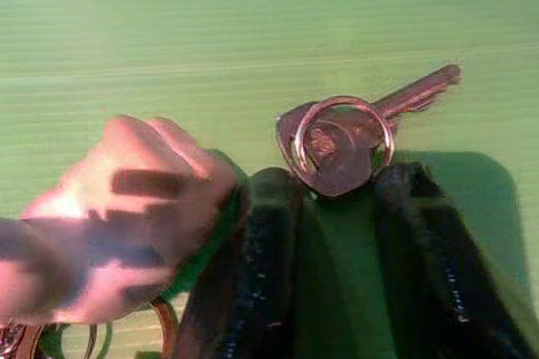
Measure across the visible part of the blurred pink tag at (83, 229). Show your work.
True span ≈ 2.7 cm
Opposite edges: (54, 187), (138, 307)
Span in pixels = √((138 - 54)² + (307 - 187)²) = 146 px
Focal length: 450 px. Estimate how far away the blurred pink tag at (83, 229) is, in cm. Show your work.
Depth = focal length · true span / span in pixels = 450 · 2.7 / 146 = 8.3 cm
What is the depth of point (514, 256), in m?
0.105
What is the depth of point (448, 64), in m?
0.119
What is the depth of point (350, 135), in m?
0.103
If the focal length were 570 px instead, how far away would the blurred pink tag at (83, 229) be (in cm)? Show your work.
Depth = focal length · true span / span in pixels = 570 · 2.7 / 146 = 10.5 cm
